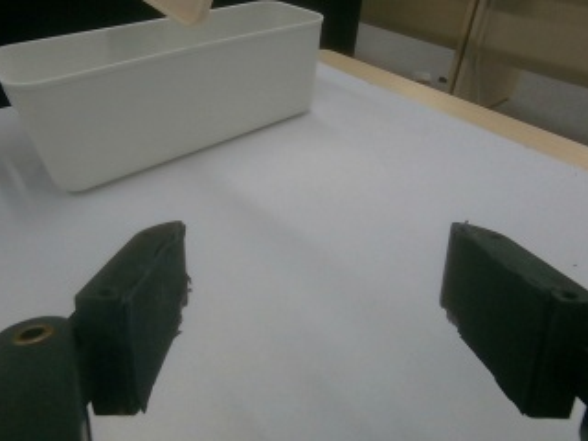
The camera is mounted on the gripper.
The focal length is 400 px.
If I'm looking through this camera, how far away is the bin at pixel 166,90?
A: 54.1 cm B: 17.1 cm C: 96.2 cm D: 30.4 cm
D
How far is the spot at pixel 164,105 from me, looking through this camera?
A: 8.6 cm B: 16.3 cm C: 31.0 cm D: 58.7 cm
C
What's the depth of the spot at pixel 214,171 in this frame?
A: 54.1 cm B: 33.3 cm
B
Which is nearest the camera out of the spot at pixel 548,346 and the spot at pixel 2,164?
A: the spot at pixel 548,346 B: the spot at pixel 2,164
A
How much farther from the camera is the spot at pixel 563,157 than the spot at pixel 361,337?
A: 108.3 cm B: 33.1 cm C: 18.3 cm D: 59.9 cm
C
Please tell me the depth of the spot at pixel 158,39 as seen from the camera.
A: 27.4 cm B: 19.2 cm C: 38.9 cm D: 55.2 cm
C
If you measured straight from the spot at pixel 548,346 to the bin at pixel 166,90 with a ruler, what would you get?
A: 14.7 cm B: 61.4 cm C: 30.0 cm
C
